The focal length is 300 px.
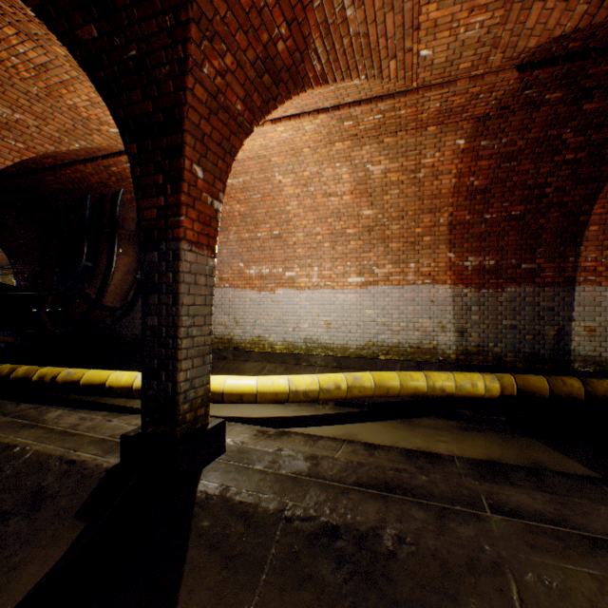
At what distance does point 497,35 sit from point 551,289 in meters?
4.47

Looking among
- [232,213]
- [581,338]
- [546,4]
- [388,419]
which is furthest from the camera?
[232,213]

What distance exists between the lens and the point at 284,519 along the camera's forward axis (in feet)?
6.36

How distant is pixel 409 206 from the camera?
629cm

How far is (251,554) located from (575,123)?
6.81 m

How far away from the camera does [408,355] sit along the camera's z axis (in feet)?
21.9

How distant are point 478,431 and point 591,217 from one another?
14.5 feet

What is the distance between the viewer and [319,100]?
4.36 meters

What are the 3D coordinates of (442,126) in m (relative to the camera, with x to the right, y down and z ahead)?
(2.26, -2.90, 4.98)

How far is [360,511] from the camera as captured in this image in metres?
1.98

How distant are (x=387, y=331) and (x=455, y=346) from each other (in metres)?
1.41

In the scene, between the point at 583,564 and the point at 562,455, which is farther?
the point at 562,455

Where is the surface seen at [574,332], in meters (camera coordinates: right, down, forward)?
(5.07, 0.54, 5.71)

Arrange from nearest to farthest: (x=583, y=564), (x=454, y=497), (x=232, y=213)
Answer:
(x=583, y=564), (x=454, y=497), (x=232, y=213)

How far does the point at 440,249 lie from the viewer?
6.41 m

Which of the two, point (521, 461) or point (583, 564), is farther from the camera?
point (521, 461)

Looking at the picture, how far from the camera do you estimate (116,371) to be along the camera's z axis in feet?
16.5

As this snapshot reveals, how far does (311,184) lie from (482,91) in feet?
10.8

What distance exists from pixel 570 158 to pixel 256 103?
212 inches

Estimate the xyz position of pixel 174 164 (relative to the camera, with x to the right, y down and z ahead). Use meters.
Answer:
(-1.07, -1.15, 2.51)

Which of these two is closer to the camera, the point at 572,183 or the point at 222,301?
the point at 572,183

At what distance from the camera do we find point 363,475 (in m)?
2.41

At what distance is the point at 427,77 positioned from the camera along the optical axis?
399 cm
